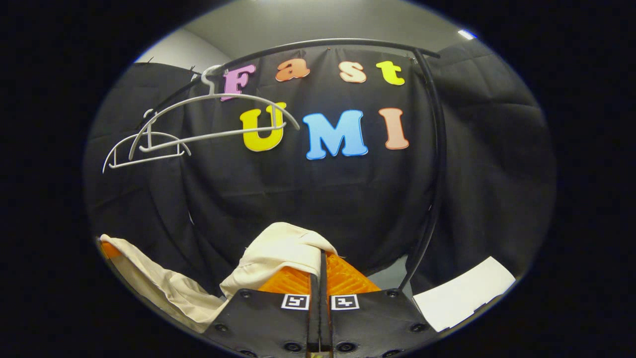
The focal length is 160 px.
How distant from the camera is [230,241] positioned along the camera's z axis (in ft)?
2.790

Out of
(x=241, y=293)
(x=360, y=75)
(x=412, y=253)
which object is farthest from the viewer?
(x=412, y=253)

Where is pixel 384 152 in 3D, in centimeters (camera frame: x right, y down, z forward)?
(36.8, -19.5, 84.5)

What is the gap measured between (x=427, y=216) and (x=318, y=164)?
0.899m

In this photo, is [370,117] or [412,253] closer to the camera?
[370,117]

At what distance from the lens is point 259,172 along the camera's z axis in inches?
32.74

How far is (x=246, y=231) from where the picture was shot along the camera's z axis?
0.857 metres

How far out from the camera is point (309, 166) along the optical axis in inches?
33.75

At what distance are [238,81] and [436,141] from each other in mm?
1391

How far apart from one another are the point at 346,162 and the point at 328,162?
10.2 centimetres

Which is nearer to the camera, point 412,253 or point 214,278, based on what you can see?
point 214,278

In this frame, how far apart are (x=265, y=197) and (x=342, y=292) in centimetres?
84.3

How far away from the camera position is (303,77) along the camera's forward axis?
0.772 meters

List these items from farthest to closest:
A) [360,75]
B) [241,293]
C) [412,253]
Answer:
1. [412,253]
2. [360,75]
3. [241,293]

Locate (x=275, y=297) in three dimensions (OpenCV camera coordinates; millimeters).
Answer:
(-24, 69, 60)

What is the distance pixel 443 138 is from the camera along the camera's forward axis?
70.1cm

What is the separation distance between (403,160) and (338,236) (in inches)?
26.33

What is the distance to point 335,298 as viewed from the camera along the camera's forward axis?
6.1 cm

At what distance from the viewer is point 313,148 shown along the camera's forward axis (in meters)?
0.842

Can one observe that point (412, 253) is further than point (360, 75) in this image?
Yes

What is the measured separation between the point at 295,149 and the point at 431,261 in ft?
4.239

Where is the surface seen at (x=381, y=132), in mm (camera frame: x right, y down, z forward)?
(351, -331, 822)

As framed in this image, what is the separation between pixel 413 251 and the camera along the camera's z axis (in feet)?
3.465
